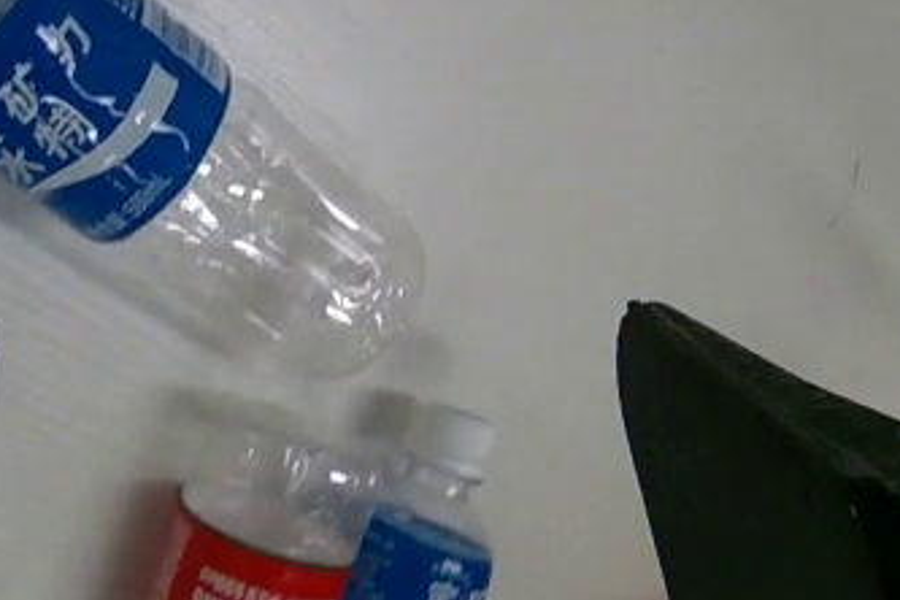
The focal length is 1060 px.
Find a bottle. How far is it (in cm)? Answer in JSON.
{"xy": [87, 95], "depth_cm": 27.2}
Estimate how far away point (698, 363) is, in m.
0.116
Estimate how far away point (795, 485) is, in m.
0.091
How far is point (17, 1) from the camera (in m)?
0.262
